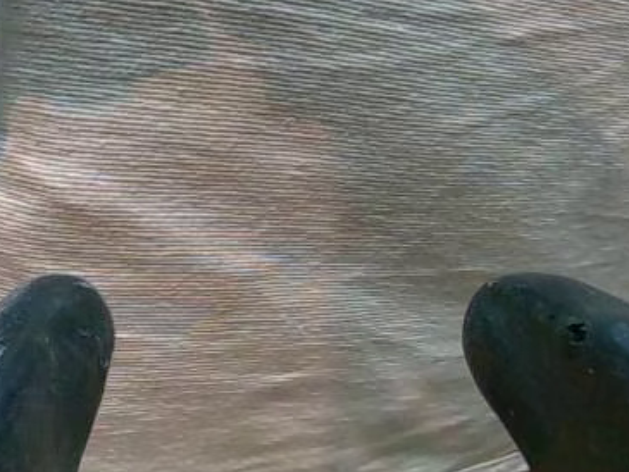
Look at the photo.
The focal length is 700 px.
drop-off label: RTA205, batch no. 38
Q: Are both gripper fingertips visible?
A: Yes, both of them
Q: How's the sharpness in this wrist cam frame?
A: Soft, a bit blurry
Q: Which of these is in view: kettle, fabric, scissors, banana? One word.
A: Fabric
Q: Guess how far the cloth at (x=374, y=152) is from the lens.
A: ~230 mm
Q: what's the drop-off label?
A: The drop-off label is RTA205.
